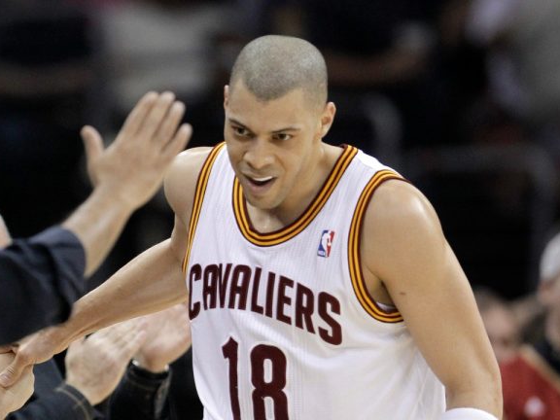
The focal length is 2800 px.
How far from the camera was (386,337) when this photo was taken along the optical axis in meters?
8.86

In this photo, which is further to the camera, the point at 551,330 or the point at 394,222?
the point at 551,330

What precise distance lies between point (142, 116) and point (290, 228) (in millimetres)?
1102

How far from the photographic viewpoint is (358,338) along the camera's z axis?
881 centimetres

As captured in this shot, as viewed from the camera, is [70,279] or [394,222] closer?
[70,279]

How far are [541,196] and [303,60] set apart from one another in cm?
1127

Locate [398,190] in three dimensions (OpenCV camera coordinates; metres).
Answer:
(0.37, -0.06, 8.72)

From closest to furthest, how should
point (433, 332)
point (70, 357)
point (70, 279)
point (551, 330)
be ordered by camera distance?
point (70, 279) < point (433, 332) < point (70, 357) < point (551, 330)

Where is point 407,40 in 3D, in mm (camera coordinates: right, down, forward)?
(950, -1261, 20838)

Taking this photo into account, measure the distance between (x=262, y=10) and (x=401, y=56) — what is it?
1.14 metres

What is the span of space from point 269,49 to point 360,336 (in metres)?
0.95

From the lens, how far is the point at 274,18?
1975 centimetres

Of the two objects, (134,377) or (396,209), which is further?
(134,377)

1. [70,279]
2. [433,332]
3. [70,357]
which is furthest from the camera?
[70,357]

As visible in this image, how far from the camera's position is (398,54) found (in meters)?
20.3

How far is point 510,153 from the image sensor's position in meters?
20.1

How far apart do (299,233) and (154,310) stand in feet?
4.11

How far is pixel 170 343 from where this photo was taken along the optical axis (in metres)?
11.1

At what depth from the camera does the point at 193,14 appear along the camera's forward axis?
20245 millimetres

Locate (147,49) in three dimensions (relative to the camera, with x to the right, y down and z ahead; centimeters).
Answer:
(-94, -114, 1993)

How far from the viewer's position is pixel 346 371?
882cm

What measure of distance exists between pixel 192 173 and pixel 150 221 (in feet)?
32.3

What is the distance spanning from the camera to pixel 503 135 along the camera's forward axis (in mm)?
21141
